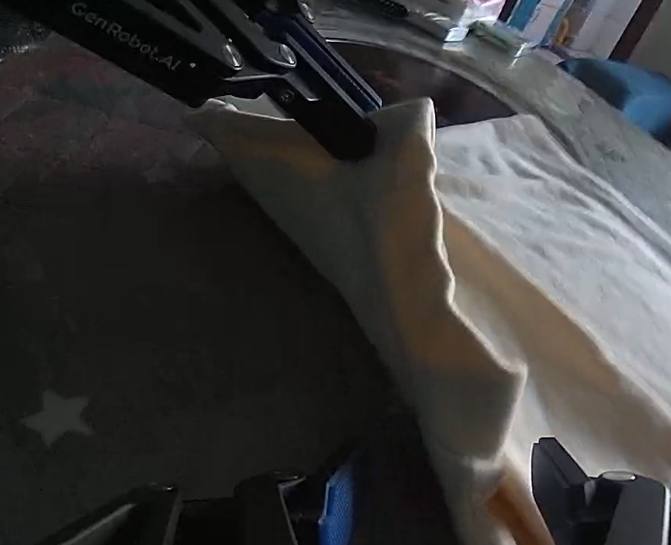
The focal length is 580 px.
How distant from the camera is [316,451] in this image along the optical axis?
176 mm

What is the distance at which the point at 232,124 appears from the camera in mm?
239

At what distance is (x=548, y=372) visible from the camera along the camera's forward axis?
21.1cm

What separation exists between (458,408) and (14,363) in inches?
5.57

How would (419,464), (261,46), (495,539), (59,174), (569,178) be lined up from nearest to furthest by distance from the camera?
(495,539)
(261,46)
(419,464)
(59,174)
(569,178)

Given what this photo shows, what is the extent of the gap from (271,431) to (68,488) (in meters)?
0.067

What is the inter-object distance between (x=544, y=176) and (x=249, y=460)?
0.299 m

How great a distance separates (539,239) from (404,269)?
16.0cm

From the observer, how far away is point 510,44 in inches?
24.25

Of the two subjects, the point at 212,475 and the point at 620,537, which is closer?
the point at 620,537

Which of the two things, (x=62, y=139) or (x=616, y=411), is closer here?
(x=616, y=411)

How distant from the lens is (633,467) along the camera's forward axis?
180 millimetres

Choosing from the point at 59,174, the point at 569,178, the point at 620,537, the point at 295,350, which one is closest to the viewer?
the point at 620,537

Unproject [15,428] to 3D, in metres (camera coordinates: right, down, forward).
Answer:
(-0.099, 0.044, 0.150)

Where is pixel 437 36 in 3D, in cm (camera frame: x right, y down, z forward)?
(9.8, -25.0, 56.6)

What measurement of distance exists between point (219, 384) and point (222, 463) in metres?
0.029

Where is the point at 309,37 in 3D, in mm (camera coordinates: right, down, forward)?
(-12, -80, 187)

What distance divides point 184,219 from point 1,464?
13.0 cm

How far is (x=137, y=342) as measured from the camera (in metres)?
0.188

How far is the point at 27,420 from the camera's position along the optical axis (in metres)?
0.154

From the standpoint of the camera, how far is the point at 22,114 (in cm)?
26.3

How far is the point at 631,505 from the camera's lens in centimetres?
7.7

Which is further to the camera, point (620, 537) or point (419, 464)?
point (419, 464)
